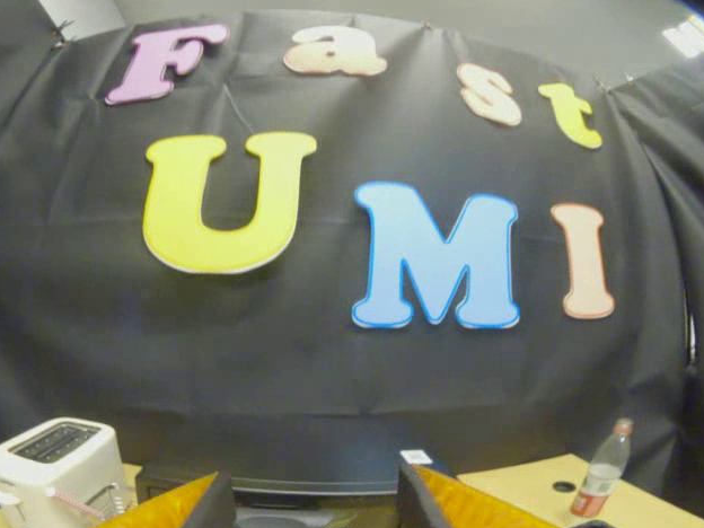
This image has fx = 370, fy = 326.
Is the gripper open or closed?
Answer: Open
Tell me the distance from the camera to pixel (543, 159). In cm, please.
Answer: Approx. 90.0 centimetres
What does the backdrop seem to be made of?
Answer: Black fabric
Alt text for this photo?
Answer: Colorful letters spelling "Fast UMI" hang on a black curtain above a toaster and a bottle.
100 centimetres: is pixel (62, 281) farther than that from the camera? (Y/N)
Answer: N
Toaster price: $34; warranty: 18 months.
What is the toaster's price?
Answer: The toaster's price is $34.
